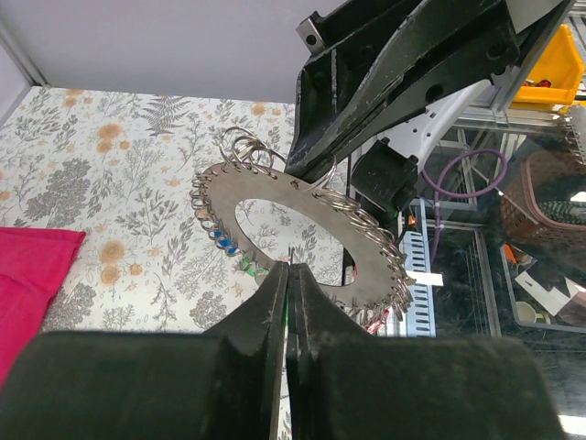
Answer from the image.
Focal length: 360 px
Which is further off, point column 267, row 287 or point column 213, row 263? Answer: point column 213, row 263
Tell me how far it is between point column 287, row 60 and point column 267, row 287. (in inches) Answer: roughly 28.1 in
For point column 287, row 60 and point column 265, row 420, whose distance to the camera is larger? Answer: point column 287, row 60
camera to point column 154, row 32 distance pls
(in inches) Answer: roughly 27.7 in
Taking 60 in as the threshold, is point column 20, row 173 beyond it from the camera? Write 1 for yes and 0 for no. Answer: 0
